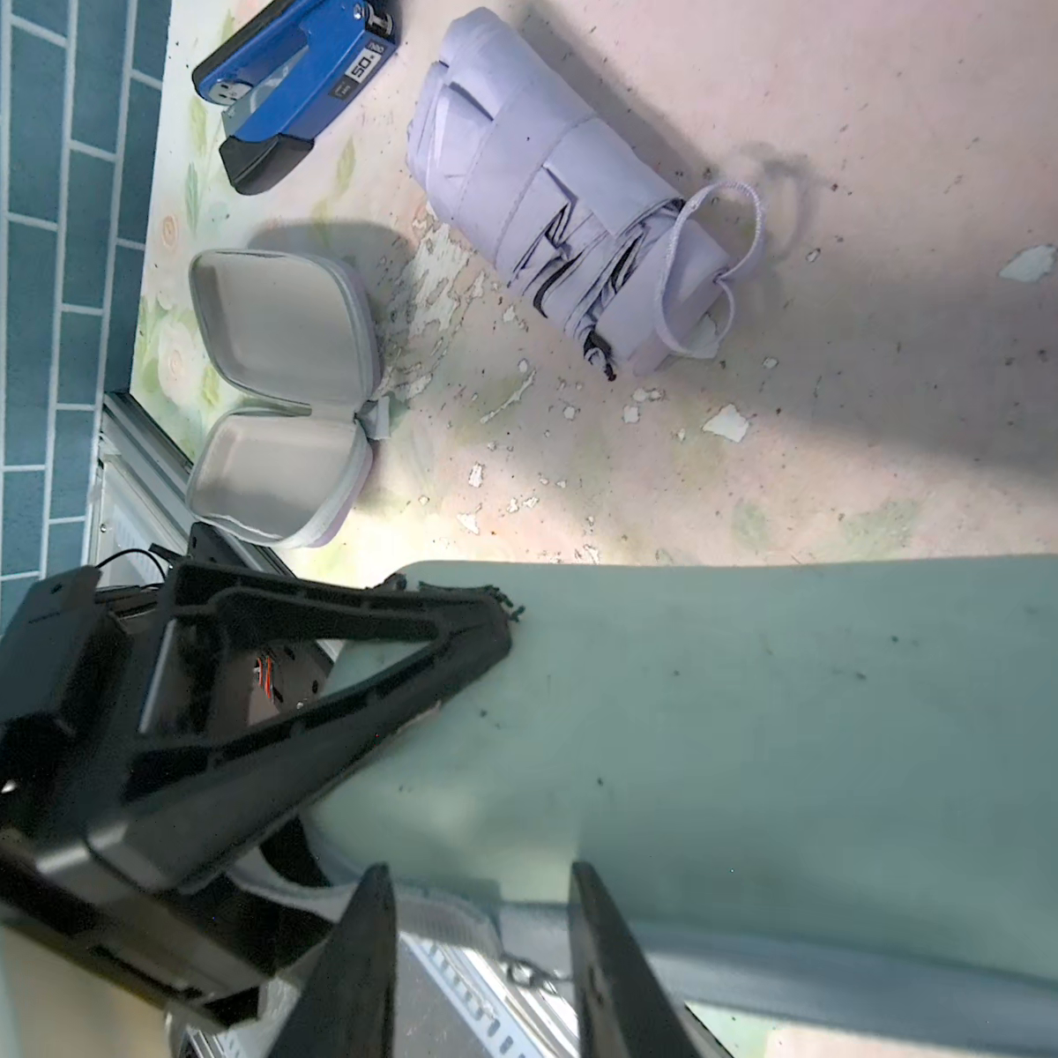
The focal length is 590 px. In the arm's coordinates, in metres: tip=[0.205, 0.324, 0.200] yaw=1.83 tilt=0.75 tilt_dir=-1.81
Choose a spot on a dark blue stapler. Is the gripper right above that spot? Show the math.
Dark blue stapler: at (302, 56)
Going straight down, the gripper lands at: (497, 864)
Offset right in the image ≈ -0.244 m
Offset up in the image ≈ 0.271 m
Image right, in the arm's axes = (cos(yaw), sin(yaw)) = (cos(1.83), sin(1.83)) = (-0.256, 0.967)
Image up, in the arm's axes = (-sin(yaw), cos(yaw)) = (-0.967, -0.256)
Move = offset right * image right + offset up * image up = -0.244 * (-0.256, 0.967) + 0.271 * (-0.967, -0.256) = (-0.200, -0.305) m
Goal = tip + move = (0.205, 0.324) + (-0.200, -0.305) = (0.005, 0.019) m
Length of the move = sqrt((-0.200)^2 + (-0.305)^2) = 0.365 m
Lined up (within 0.02 m)? 0.365 >= 0.02, so no
